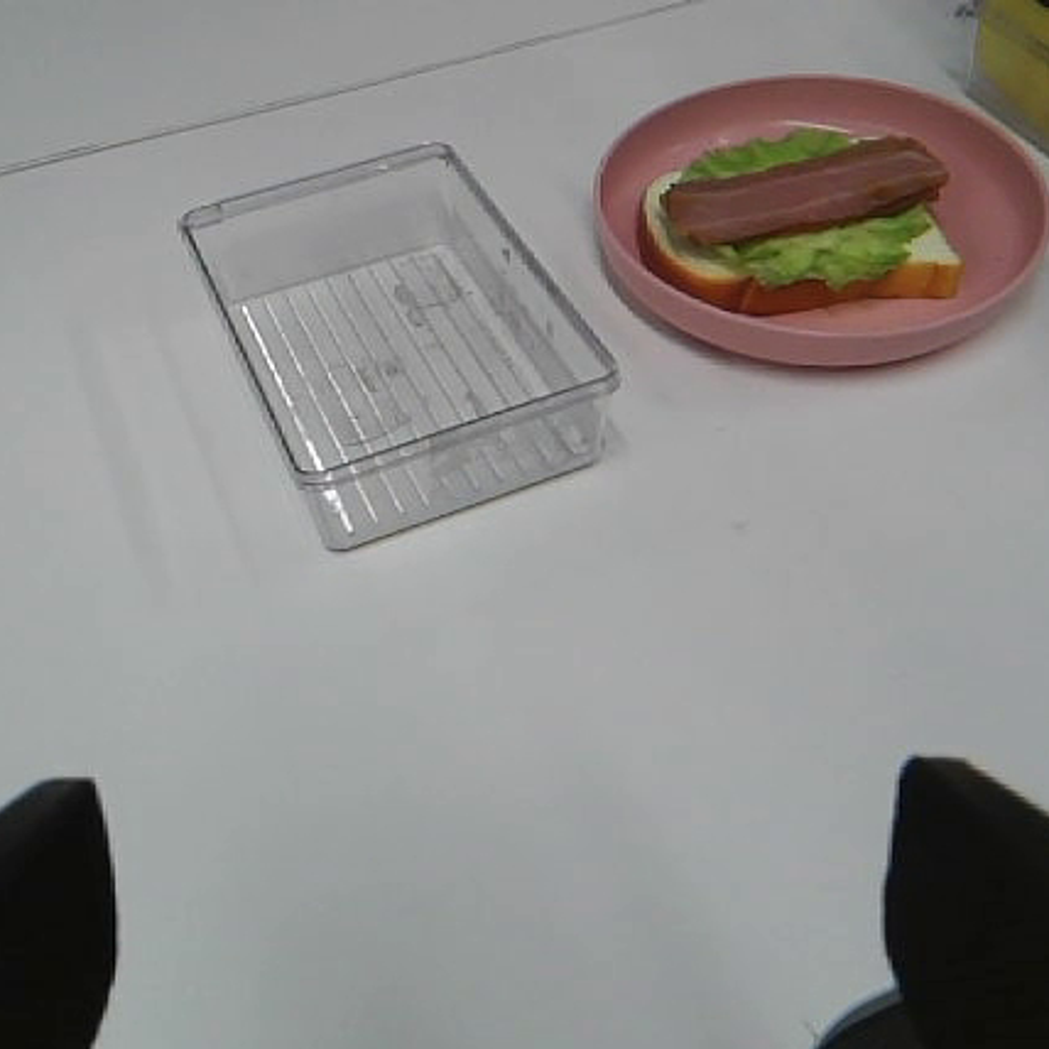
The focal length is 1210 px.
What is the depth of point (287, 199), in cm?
56.3
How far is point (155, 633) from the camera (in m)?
0.453
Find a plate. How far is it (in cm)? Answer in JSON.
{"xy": [993, 209], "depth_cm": 58.1}
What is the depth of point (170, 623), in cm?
45.6
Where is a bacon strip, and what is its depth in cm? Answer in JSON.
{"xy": [878, 177], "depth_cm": 56.5}
